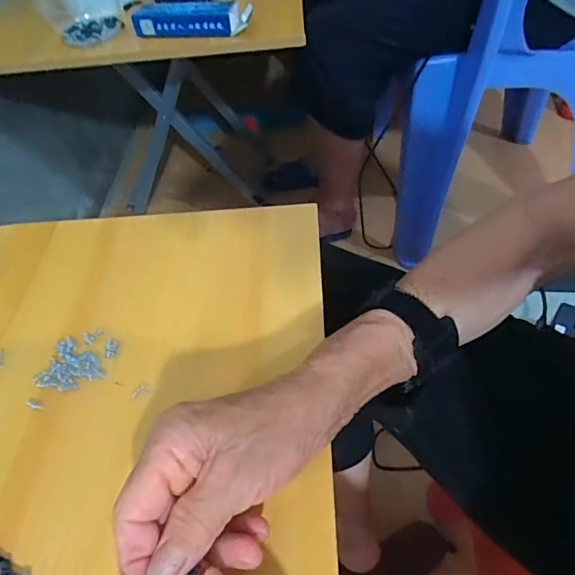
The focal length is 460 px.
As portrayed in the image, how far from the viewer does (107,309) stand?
36.2 cm

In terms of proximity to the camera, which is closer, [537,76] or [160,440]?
[160,440]

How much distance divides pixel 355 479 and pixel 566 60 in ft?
2.25

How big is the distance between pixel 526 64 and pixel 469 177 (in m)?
0.40

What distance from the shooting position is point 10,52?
2.013 ft

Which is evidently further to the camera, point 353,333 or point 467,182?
point 467,182

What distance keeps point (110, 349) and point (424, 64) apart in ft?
2.04

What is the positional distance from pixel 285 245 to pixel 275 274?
31 mm

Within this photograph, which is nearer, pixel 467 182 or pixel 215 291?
pixel 215 291

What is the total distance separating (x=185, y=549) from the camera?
0.21 m

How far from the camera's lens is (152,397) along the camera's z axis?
31.5 centimetres

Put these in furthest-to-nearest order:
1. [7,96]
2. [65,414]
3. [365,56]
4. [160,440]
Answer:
1. [7,96]
2. [365,56]
3. [65,414]
4. [160,440]

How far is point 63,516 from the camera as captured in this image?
0.896ft

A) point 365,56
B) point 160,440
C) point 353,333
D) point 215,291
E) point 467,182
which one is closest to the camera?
point 160,440

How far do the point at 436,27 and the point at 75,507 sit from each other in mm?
684

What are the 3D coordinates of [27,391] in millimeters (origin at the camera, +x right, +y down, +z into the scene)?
(-180, 72, 322)

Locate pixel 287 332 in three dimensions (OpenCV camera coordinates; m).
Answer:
(0.000, 0.033, 0.341)

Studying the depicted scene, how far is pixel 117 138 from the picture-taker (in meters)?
1.11

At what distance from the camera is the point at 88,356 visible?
0.34 metres

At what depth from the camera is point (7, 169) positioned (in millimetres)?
844

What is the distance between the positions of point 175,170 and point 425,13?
760 millimetres

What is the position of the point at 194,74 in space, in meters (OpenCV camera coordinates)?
(-0.207, -0.472, 1.024)

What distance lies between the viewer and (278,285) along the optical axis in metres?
0.36
